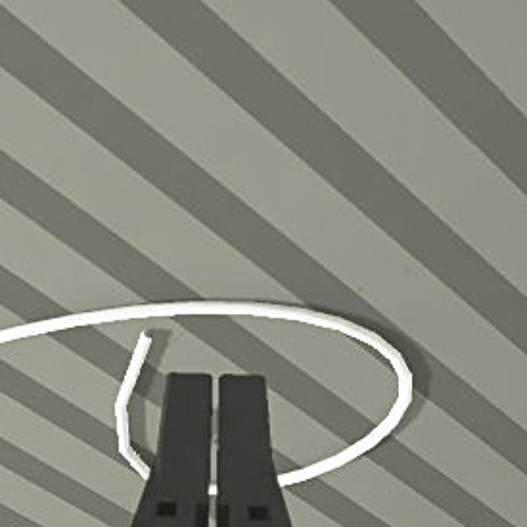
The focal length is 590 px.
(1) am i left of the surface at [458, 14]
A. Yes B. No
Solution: A
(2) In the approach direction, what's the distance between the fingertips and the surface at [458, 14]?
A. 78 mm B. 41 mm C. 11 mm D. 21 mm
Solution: A
